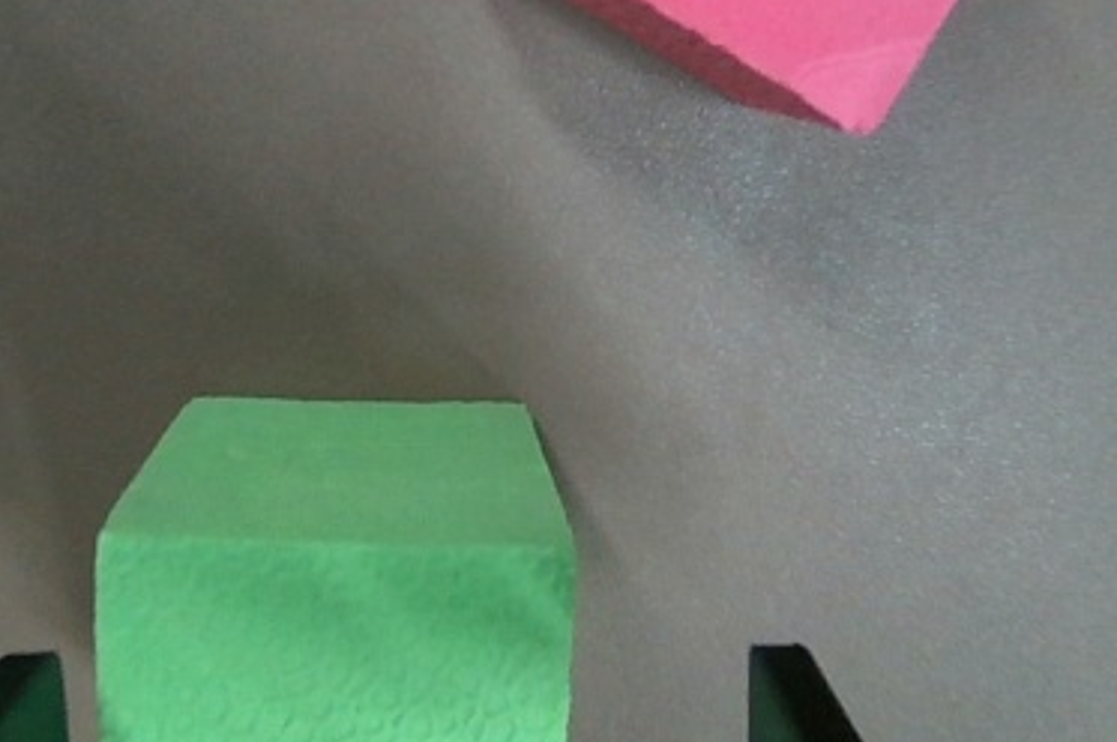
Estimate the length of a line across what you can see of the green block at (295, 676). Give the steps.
Real size: about 6.0 cm
Opposite edges: (100, 676), (567, 676)
Size in the image = 567 - 100 = 467 px
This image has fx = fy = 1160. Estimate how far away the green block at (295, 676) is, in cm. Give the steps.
Distance from the camera = focal length * real size / size in the image = 1160 * 6.0 / 467 = 14.9 cm
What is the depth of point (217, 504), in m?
0.156
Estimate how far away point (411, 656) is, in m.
0.148
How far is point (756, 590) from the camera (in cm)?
21.0
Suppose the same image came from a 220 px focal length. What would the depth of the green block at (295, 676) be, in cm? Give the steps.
Distance from the camera = focal length * real size / size in the image = 220 * 6.0 / 467 = 2.8 cm
